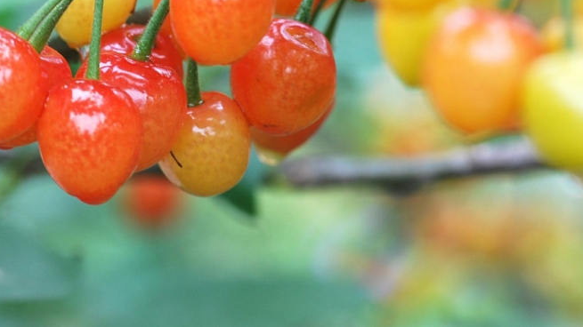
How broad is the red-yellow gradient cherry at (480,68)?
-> 1.6 cm
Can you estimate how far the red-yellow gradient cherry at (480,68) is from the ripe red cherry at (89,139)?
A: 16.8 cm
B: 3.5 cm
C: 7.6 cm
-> C
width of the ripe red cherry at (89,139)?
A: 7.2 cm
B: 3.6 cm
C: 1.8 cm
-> C
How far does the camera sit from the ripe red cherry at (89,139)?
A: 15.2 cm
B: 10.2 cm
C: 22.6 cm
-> C
